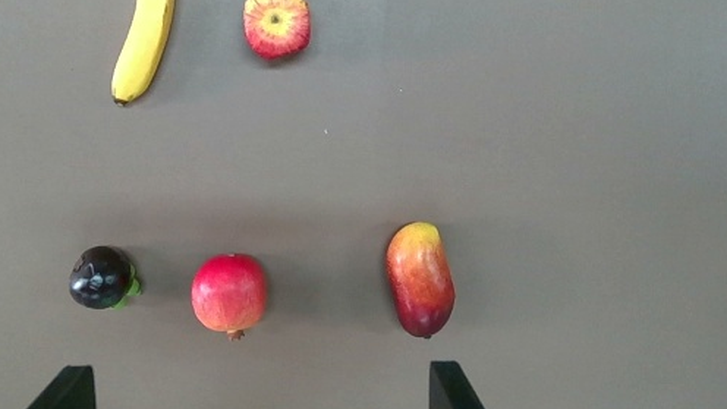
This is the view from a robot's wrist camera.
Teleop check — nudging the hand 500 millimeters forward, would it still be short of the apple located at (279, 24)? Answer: No
